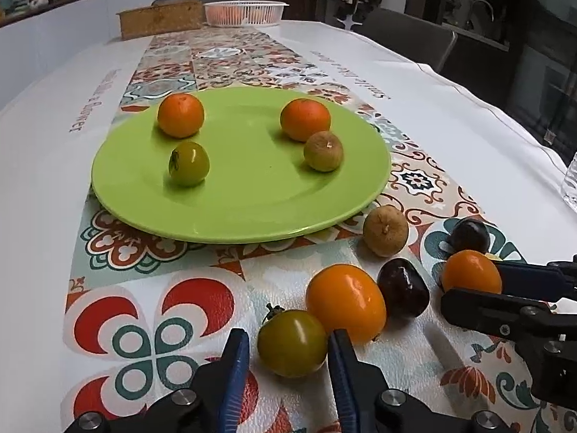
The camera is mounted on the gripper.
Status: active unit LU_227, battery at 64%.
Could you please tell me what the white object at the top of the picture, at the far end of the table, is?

A white basket

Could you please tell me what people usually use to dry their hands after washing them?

A towel

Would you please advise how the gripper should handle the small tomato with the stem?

Please grip it gently around its sides so that the skin isn't squashed or split.

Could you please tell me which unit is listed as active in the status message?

The active unit is LU_227.

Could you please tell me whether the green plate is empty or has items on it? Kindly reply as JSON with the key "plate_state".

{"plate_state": "has items on it"}

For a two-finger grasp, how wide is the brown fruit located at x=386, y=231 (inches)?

1.0 inches

